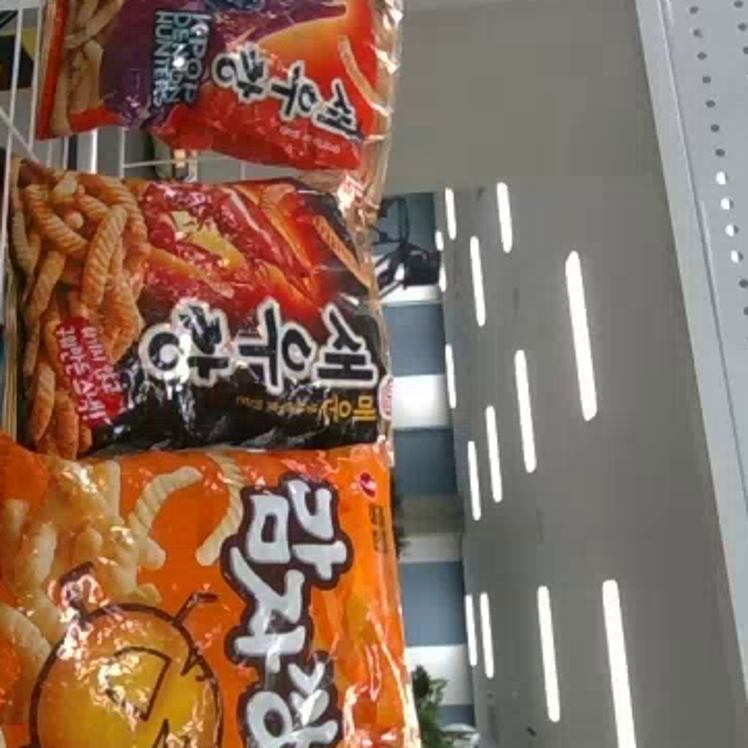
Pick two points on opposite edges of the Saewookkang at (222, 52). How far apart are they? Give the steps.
True size ≈ 20.6 cm
Endpoints: (44, 45), (398, 59)
Size in the image = √((398 - 44)² + (59 - 45)²) = 354 px
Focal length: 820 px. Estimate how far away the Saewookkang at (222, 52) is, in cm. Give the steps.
Distance from the camera = focal length × true size / size in the image = 820 × 20.6 / 354 = 47.7 cm
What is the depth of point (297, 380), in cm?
41.5
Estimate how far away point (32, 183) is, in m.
0.395
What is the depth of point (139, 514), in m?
0.328
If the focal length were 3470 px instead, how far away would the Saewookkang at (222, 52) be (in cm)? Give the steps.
Distance from the camera = focal length × true size / size in the image = 3470 × 20.6 / 354 = 201.9 cm
